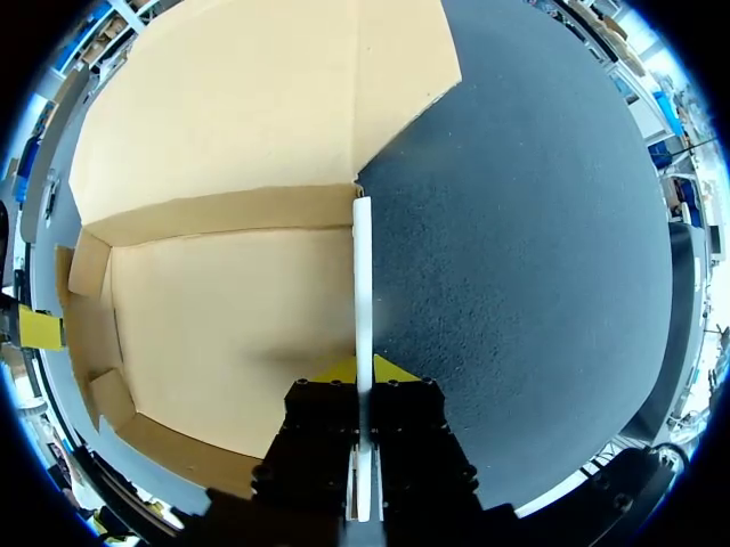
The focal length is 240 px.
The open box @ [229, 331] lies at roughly 4.2 inches from the camera.
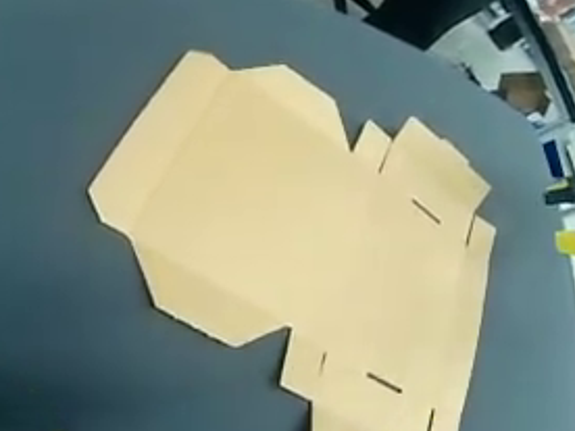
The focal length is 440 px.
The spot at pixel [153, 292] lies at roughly 11.2 inches from the camera.
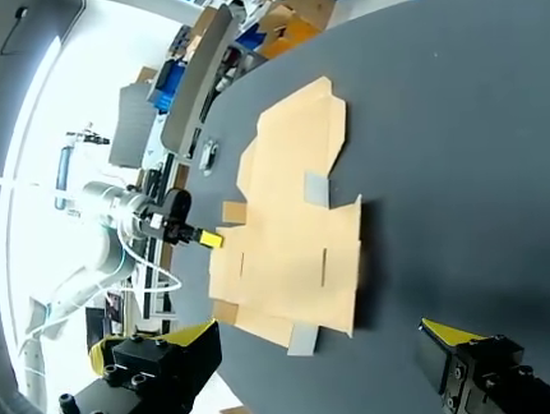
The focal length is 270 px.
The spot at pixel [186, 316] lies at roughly 25.7 inches from the camera.
